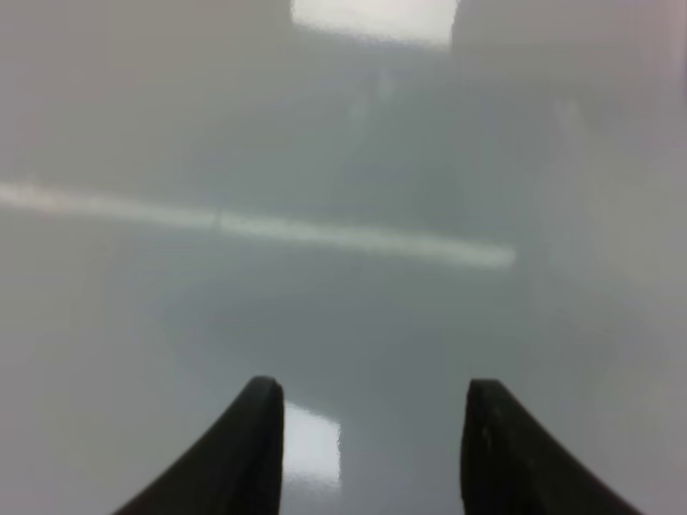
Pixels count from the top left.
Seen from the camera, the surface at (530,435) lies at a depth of 9.9 cm.
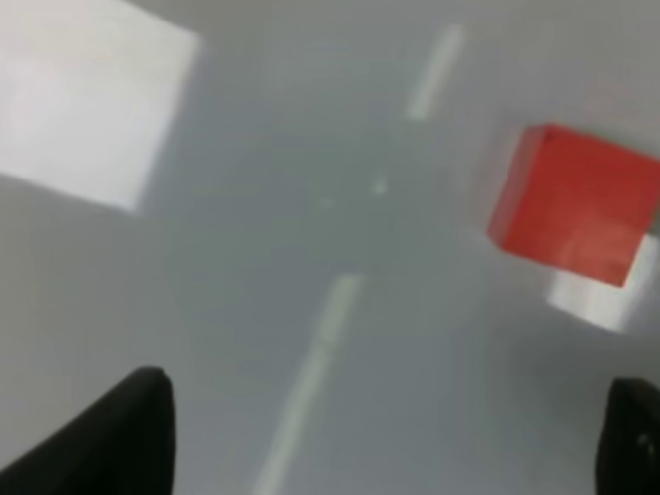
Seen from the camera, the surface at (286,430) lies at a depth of 30.8 cm.
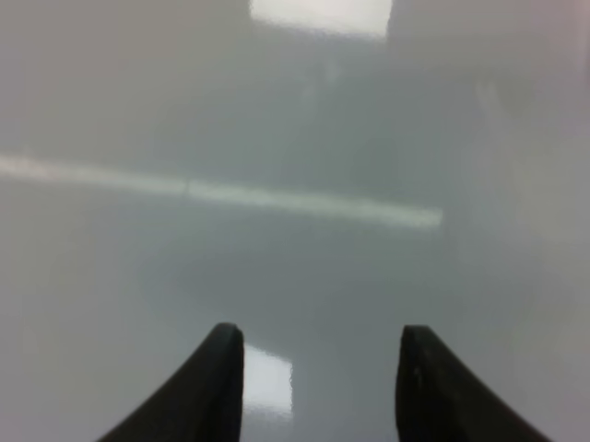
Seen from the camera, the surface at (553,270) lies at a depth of 25.7 cm.
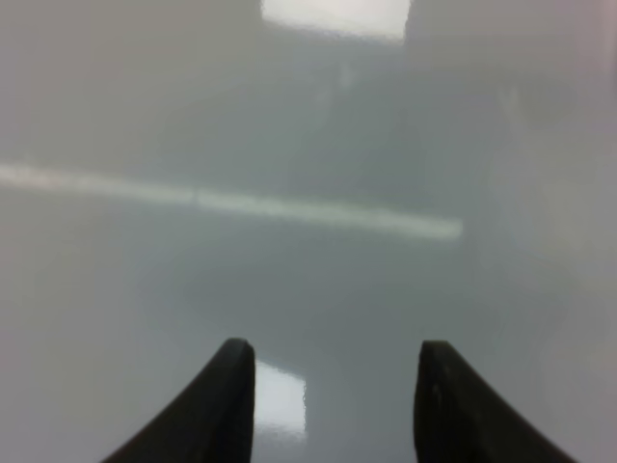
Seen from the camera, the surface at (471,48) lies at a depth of 25.2 cm.
